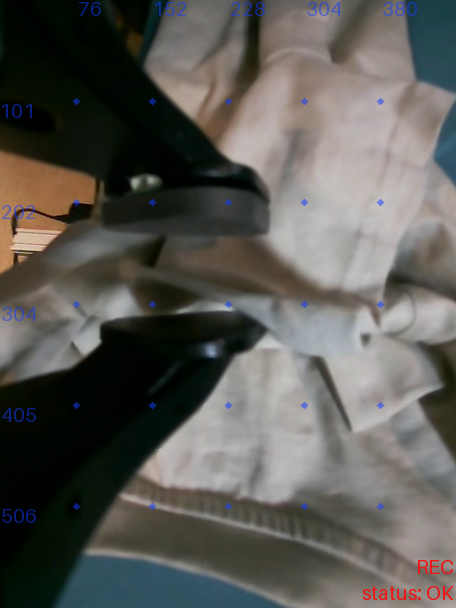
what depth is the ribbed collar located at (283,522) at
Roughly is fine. 11 cm
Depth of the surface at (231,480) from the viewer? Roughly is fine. 11 cm
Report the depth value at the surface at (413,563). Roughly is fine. 10 cm
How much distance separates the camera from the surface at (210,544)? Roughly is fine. 10 cm
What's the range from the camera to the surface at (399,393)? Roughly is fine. 11 cm
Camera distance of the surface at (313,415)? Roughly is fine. 11 cm
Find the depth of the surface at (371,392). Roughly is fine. 11 cm
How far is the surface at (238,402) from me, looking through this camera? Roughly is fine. 11 cm
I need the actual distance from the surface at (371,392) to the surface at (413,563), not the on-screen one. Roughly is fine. 4 cm
